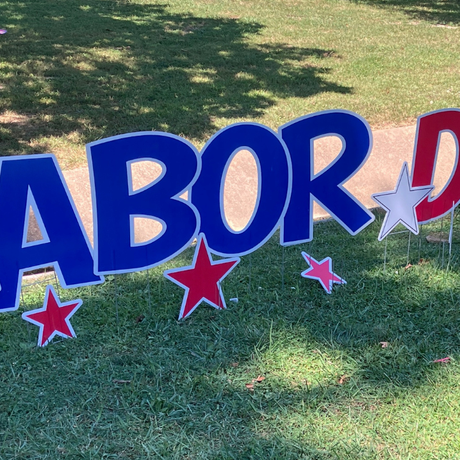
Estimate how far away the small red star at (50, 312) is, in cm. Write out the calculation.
Edge pixels: (47, 284), (47, 344)
Real size ≈ 26.6 cm
Apparent size = 344 − 284 = 60 px
Focal length ≈ 810 px
Distance from the camera = focal length × real size / apparent size = 810 × 26.6 / 60 = 359.1 cm
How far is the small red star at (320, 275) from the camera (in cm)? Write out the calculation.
Edge pixels: (301, 253), (345, 283)
Real size ≈ 27.9 cm
Apparent size = √((345 − 301)² + (283 − 253)²) = 53 px
Distance from the camera = focal length × real size / apparent size = 810 × 27.9 / 53 = 426.4 cm
